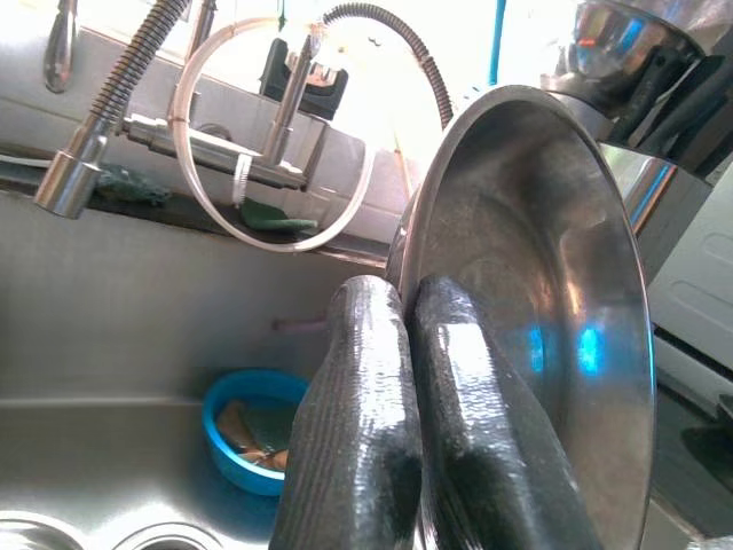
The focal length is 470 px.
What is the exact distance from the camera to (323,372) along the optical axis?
0.068m

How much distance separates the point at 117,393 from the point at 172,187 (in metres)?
0.224

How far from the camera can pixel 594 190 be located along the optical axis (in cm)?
18.9

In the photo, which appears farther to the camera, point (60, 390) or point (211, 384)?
point (211, 384)

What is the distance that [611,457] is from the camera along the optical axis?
0.191m

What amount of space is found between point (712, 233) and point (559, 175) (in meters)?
0.605

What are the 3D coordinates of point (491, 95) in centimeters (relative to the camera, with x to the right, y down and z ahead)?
(3.4, -5.0, 12.7)

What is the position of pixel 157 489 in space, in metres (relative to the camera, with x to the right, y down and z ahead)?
(-0.195, 0.200, 0.415)

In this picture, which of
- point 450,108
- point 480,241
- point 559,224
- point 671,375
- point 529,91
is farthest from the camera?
point 671,375

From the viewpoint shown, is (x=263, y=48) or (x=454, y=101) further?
(x=263, y=48)

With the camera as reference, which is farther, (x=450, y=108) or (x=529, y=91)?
(x=450, y=108)

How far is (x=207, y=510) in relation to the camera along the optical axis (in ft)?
1.370

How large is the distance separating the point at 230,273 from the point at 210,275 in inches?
0.83

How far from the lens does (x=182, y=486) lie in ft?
1.404

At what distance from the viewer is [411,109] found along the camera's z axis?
1.640 ft

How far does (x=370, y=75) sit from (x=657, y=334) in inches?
21.79

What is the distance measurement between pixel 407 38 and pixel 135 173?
0.277 m

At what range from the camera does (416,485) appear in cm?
5.6

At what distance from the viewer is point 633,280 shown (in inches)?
7.90

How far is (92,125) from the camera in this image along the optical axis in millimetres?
250

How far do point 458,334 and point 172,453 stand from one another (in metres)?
0.468

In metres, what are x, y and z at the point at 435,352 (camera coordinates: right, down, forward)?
(0.010, 0.012, 0.072)

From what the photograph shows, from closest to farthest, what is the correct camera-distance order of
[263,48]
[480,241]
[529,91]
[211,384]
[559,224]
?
[529,91]
[480,241]
[559,224]
[263,48]
[211,384]
